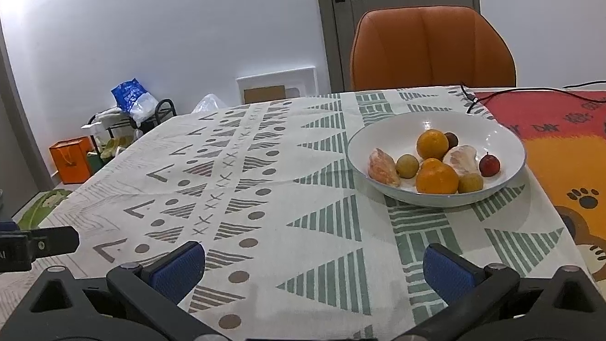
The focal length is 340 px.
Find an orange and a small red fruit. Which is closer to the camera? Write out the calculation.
Orange: pixel (433, 144), depth ≈ 37.6 cm
Small red fruit: pixel (489, 165), depth ≈ 33.8 cm
Compare the depths: 33.8 < 37.6
Closer to the camera: small red fruit
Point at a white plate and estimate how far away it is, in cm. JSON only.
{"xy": [395, 134], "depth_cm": 43.6}
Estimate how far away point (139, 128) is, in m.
1.97
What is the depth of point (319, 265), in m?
0.28
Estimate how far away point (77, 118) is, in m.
2.14
